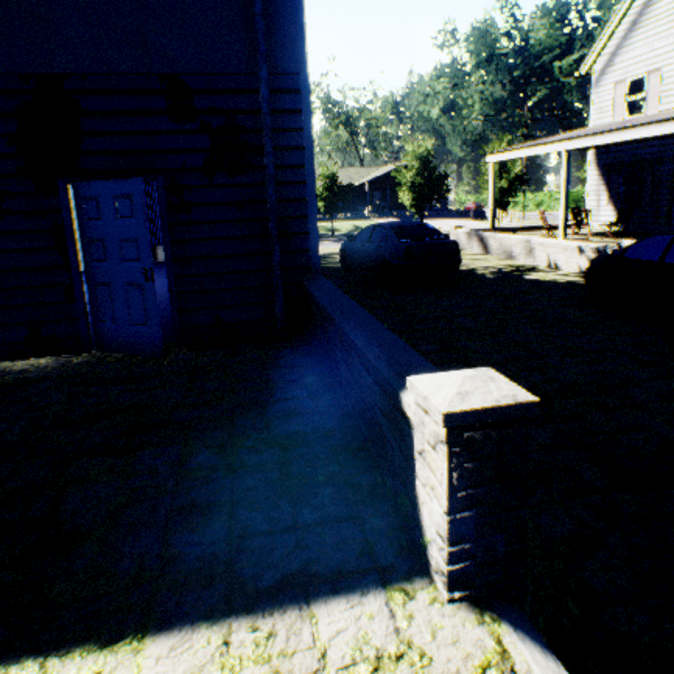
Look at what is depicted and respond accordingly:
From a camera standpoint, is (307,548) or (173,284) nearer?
(307,548)

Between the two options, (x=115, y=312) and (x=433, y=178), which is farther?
(x=433, y=178)

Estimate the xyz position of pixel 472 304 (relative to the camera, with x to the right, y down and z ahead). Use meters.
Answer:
(2.93, -0.73, 10.73)

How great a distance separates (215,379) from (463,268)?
1189cm

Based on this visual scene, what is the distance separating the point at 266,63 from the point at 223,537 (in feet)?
18.7

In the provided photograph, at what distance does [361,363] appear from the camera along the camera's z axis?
12.6ft

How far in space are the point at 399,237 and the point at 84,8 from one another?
881 centimetres

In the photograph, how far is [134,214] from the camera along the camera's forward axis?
589cm

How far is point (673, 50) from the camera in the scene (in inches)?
672

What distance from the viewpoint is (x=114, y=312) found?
21.1 ft

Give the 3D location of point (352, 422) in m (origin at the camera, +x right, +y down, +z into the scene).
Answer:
(0.13, 0.71, 4.30)

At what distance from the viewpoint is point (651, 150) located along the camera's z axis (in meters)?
18.6

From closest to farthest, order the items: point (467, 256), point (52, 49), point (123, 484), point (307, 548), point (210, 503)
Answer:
point (307, 548) → point (210, 503) → point (123, 484) → point (52, 49) → point (467, 256)

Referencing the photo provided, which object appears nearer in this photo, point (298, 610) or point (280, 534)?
point (298, 610)

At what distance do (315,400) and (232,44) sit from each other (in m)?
4.63

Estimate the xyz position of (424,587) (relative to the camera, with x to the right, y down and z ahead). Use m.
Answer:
(0.42, 1.21, 2.52)

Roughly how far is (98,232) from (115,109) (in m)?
1.54

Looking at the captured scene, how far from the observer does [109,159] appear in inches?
242

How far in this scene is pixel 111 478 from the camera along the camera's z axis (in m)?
3.64

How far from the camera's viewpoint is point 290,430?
422 cm

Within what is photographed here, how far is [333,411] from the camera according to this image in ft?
14.9

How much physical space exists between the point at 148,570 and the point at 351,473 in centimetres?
138

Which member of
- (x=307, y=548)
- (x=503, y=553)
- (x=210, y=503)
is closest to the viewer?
(x=503, y=553)
